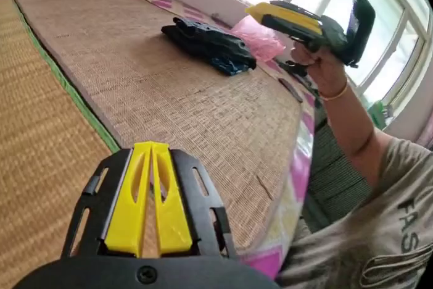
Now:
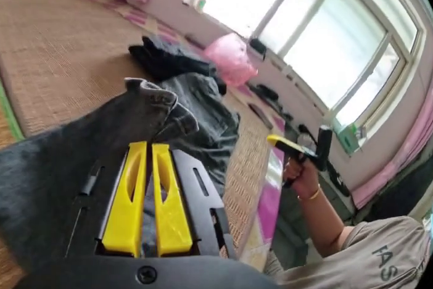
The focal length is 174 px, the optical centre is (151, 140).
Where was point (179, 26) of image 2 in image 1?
[205, 8]
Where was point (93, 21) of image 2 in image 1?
[123, 8]
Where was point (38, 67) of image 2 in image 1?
[84, 47]
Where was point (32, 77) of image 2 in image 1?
[81, 56]
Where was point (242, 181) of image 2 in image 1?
[274, 144]
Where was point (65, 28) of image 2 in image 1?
[99, 16]
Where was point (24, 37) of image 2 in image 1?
[63, 25]
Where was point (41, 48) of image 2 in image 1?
[82, 33]
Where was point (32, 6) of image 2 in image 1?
out of view
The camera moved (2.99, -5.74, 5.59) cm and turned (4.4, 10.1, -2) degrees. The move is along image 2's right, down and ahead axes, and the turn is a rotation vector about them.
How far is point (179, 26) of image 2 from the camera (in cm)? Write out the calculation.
Match in image 1: (205, 8)
Lens distortion: too large to triangulate
Depth by eye ≈ 140.9 cm
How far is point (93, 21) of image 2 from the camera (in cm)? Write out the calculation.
Match in image 1: (123, 8)
Lens distortion: too large to triangulate
Depth by eye ≈ 78.6 cm
